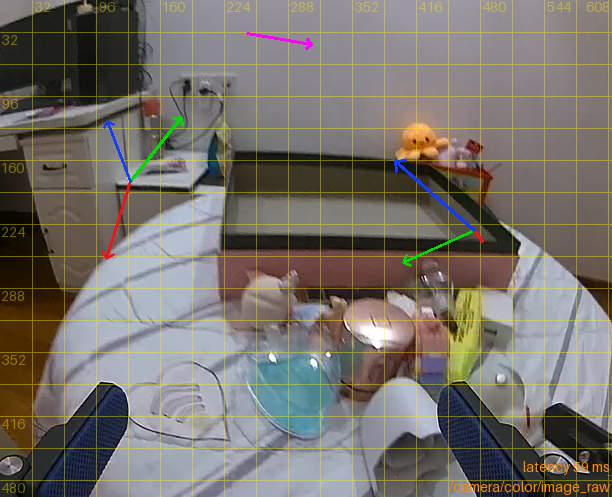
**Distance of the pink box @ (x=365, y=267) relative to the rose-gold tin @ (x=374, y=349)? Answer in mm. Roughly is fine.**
106 millimetres

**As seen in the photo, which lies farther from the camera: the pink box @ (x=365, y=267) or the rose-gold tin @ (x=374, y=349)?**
the pink box

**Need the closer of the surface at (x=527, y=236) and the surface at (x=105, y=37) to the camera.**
the surface at (x=105, y=37)

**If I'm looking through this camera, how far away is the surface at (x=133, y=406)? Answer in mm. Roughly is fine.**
195 millimetres

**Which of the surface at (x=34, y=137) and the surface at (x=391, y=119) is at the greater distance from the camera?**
the surface at (x=391, y=119)

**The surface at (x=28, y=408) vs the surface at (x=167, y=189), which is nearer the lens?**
the surface at (x=28, y=408)

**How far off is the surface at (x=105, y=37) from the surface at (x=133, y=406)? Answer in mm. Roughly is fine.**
1366 millimetres

